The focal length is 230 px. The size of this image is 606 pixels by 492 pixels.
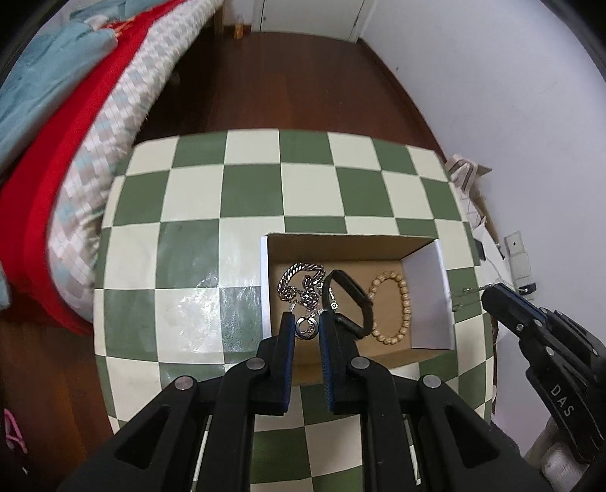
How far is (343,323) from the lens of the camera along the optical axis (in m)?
0.200

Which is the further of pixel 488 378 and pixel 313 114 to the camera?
pixel 313 114

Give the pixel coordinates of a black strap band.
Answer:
(349, 301)

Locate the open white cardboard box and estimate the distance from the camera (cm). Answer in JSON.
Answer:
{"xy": [433, 295], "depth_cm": 21.2}

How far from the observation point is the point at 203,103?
0.867 meters

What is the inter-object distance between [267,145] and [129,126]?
284 millimetres

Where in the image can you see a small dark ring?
(306,328)

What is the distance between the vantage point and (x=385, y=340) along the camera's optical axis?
230mm

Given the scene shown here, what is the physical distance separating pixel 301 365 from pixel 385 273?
139 millimetres

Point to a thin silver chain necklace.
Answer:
(464, 292)

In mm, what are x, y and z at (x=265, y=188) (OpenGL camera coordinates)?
(-45, 69, -272)

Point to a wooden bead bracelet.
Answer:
(390, 305)

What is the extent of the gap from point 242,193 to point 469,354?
0.383 m

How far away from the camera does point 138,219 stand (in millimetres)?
229

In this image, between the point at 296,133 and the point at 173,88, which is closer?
the point at 296,133

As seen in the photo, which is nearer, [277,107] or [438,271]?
[438,271]

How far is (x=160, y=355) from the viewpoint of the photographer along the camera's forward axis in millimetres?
187

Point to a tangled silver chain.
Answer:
[301, 282]

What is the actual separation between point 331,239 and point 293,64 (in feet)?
4.715

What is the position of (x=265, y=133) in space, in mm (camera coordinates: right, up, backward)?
(-53, 161, -304)

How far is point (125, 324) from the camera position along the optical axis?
0.188 meters

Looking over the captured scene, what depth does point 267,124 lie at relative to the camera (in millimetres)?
874

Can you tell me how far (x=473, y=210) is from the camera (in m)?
0.695
